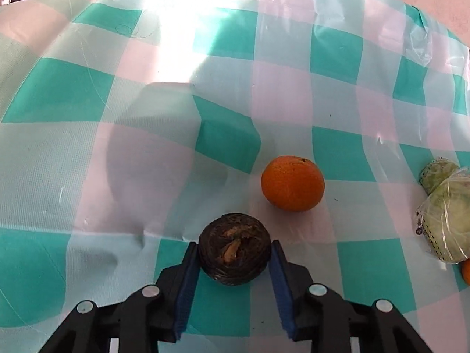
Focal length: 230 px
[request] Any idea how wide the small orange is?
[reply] Side to side, the width of the small orange is about 1.7in.
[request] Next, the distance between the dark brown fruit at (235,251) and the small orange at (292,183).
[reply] The vector from the dark brown fruit to the small orange has a length of 2.2in.
